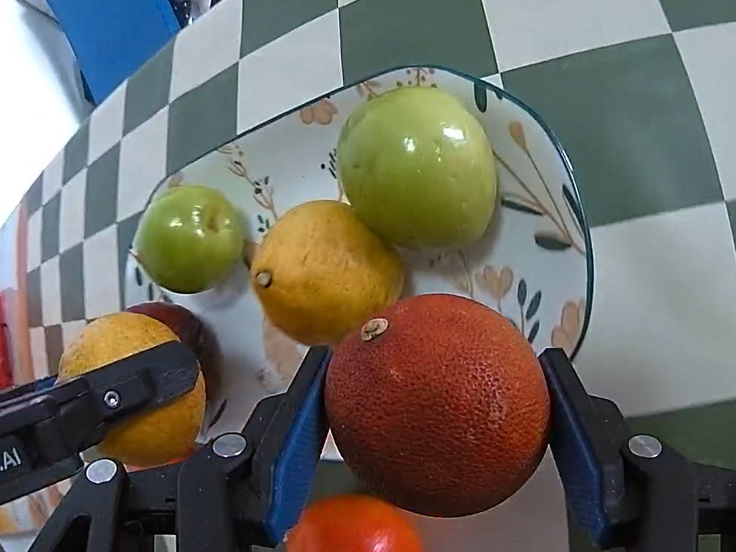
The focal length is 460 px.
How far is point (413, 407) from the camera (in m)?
0.087
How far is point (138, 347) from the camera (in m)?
0.144
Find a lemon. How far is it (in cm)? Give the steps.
Pixel: (321, 269)
Endpoints: (265, 311), (373, 233)
Apparent span = √((373 − 265)² + (311 − 233)²) = 133 px
True span ≈ 4.8 cm
Distance = focal length × true span / apparent span = 460 × 4.8 / 133 = 16.6 cm
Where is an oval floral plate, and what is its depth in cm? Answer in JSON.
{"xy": [531, 269], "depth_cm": 16.5}
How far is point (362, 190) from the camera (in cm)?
14.9
